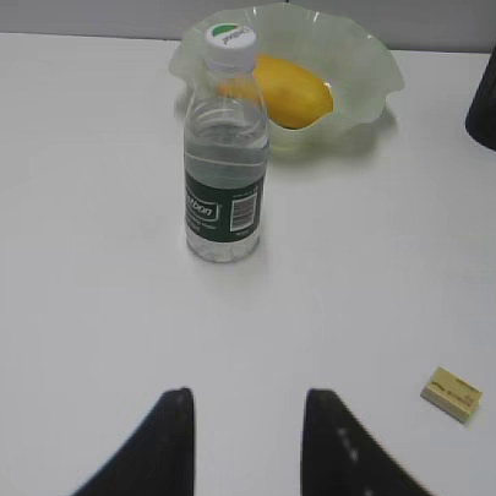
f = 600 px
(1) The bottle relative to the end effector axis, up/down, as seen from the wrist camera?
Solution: up by 2.6 centimeters
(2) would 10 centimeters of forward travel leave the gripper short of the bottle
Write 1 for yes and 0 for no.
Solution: 1
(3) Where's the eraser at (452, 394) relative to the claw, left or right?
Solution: right
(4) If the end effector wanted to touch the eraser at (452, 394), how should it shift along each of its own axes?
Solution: right by 13.7 centimeters, down by 13.9 centimeters, forward by 23.8 centimeters
